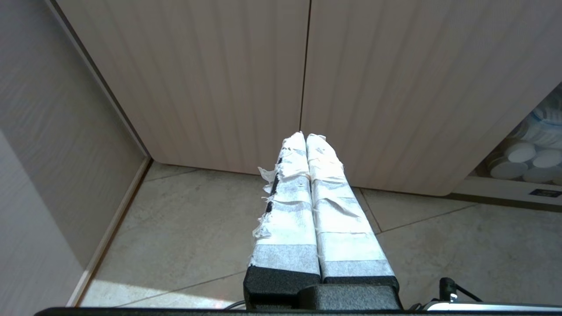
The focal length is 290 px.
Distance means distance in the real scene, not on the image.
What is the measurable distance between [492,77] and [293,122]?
36.4cm

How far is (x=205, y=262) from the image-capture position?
72.7 centimetres

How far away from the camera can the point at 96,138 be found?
66.8 cm

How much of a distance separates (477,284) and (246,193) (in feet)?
2.091

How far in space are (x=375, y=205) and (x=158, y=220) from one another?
614mm

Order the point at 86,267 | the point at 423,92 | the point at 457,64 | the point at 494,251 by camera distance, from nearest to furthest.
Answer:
the point at 457,64
the point at 423,92
the point at 86,267
the point at 494,251

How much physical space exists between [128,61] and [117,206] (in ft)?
1.351

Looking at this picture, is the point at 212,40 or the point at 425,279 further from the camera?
the point at 425,279

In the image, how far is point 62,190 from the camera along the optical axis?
1.947ft

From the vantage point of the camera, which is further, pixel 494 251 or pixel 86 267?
pixel 494 251

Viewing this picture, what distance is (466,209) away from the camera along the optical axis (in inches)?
32.38

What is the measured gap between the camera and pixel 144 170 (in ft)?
2.864

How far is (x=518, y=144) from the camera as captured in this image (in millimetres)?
678

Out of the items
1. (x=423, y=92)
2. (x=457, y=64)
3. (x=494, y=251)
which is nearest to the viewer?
(x=457, y=64)

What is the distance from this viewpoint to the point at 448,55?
1.473 feet

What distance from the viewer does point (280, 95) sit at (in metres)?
0.570

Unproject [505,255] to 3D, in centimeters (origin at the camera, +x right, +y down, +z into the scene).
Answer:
(58.4, 24.3, 74.2)

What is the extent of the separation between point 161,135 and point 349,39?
519 millimetres

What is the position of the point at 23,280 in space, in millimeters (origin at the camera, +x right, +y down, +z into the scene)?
(-481, 221, 537)

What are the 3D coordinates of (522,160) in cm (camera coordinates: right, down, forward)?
(60.0, -0.4, 70.9)

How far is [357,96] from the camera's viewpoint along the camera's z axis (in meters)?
0.545

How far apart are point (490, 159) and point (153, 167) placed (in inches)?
38.22
